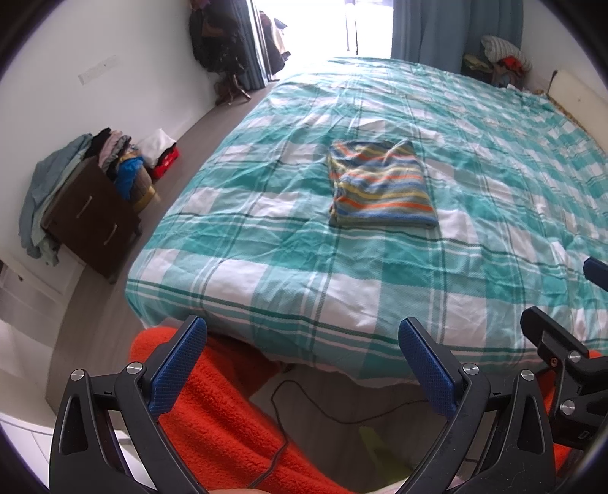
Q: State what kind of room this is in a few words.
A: A bedroom
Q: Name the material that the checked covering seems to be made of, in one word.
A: Fabric
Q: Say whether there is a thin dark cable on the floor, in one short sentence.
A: Yes, a thin dark cable runs along the floor.
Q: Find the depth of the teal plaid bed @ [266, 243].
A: 373 millimeters
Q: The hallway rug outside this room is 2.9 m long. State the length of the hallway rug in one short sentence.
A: The hallway rug is 2.9 m long.
